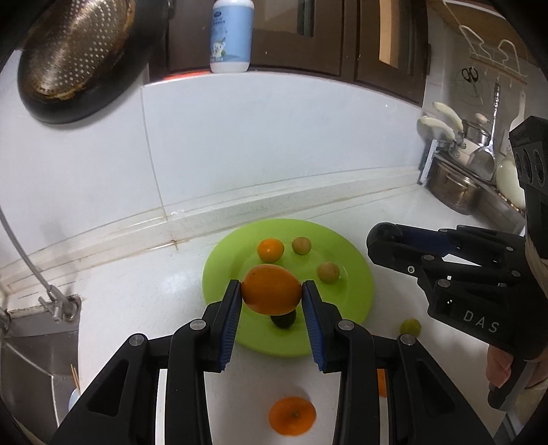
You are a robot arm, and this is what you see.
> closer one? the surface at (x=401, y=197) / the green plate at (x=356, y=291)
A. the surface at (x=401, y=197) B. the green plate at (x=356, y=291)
B. the green plate at (x=356, y=291)
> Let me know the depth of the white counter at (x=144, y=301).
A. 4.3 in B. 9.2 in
B. 9.2 in
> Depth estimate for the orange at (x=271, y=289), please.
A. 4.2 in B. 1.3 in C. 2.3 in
A. 4.2 in
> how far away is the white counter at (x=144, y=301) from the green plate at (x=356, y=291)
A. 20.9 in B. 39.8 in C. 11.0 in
C. 11.0 in
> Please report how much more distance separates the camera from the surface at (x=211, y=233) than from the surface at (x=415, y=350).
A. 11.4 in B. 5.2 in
A. 11.4 in
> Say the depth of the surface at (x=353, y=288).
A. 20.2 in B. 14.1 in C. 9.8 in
C. 9.8 in
